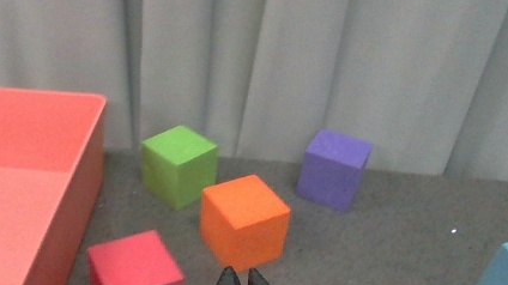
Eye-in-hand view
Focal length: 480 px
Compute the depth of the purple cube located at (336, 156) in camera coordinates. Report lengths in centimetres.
51.4cm
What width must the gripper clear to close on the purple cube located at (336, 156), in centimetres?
6.2cm
